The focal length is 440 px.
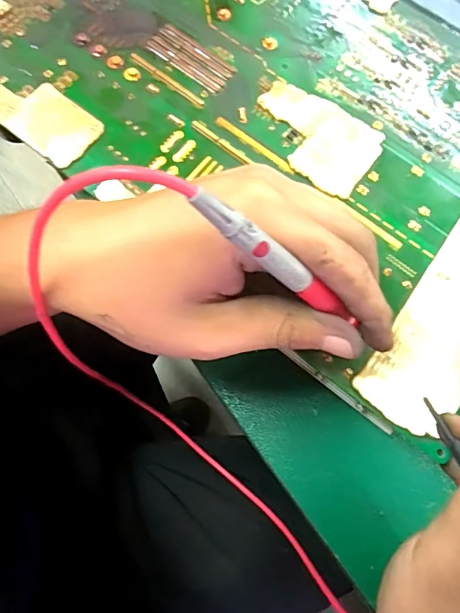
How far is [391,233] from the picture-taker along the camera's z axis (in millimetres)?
216

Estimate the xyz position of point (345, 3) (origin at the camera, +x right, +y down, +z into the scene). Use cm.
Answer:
(6.8, -18.0, 24.2)

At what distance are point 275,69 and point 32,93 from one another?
0.425 ft

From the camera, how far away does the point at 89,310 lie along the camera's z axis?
162 millimetres

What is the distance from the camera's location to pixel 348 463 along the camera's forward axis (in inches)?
9.83

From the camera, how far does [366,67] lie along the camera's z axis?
23.4 centimetres

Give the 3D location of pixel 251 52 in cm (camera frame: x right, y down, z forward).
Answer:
(1.2, -14.3, 23.1)

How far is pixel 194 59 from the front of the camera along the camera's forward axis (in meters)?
0.228

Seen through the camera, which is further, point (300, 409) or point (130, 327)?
point (300, 409)

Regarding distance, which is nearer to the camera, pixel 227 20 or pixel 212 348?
pixel 212 348

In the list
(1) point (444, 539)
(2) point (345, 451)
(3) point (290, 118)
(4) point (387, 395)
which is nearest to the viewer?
(1) point (444, 539)

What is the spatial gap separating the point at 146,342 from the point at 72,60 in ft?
0.546

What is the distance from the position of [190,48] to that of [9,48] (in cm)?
9.7

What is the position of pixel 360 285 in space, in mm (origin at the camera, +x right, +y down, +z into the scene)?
(45, -9, 153)

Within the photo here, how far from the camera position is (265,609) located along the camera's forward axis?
423mm

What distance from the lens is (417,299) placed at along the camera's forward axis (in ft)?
0.686

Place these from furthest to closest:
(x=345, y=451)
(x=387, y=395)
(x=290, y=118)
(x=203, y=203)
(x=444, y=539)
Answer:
(x=345, y=451)
(x=290, y=118)
(x=387, y=395)
(x=444, y=539)
(x=203, y=203)

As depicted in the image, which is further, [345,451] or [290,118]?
[345,451]

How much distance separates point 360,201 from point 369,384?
0.292ft

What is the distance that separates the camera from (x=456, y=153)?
0.227 metres

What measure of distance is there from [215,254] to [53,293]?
0.066m

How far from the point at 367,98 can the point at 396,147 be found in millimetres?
33

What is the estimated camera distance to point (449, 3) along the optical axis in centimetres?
33.4
